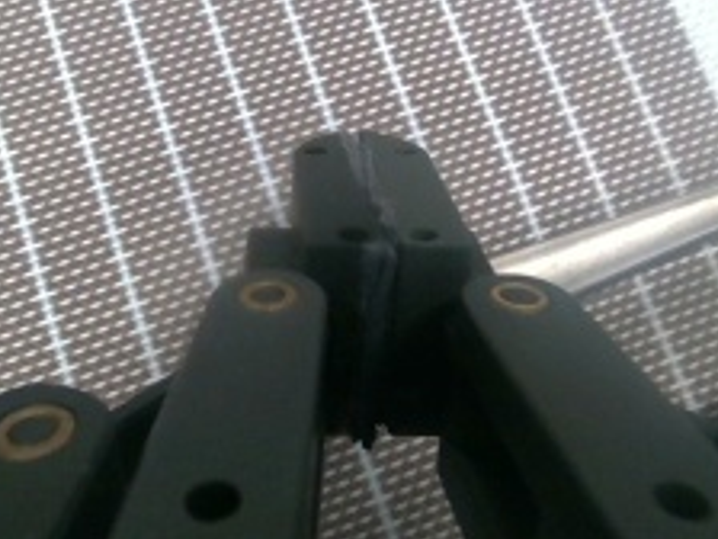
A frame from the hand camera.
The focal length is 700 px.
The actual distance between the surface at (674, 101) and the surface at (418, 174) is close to 5 centimeters.
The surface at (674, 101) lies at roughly 12 centimeters from the camera.
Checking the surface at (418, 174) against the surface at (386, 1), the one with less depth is the surface at (418, 174).
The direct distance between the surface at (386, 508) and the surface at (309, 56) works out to 7 centimeters.
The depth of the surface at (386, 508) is 11 centimeters.
